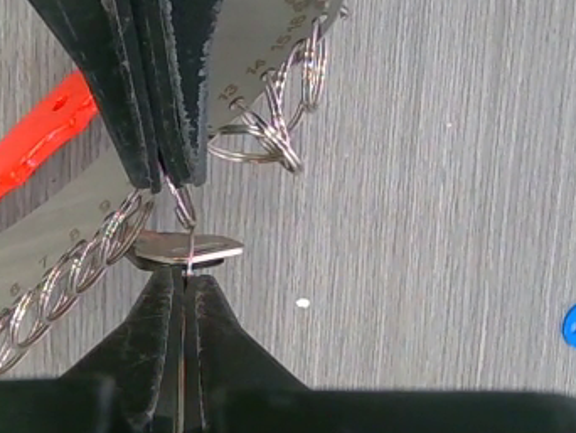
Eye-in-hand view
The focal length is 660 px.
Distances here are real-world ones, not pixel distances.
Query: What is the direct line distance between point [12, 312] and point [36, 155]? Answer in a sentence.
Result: Point [36, 155] lies at a distance from point [12, 312] of about 6.9 centimetres.
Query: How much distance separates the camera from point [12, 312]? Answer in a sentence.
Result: Relative to the camera, point [12, 312] sits at a depth of 15.2 centimetres.
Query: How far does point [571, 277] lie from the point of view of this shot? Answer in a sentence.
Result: From the look of it, point [571, 277] is 32.5 centimetres from the camera.
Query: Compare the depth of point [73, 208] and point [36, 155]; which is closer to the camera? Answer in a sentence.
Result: Out of point [73, 208] and point [36, 155], closest to the camera is point [73, 208].
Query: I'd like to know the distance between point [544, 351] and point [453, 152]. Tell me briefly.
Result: The straight-line distance between point [544, 351] and point [453, 152] is 11.0 centimetres.
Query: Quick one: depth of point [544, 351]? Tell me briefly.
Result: Point [544, 351] appears at a camera distance of 32.6 centimetres.
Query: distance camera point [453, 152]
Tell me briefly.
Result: The camera is separated from point [453, 152] by 28.7 centimetres.
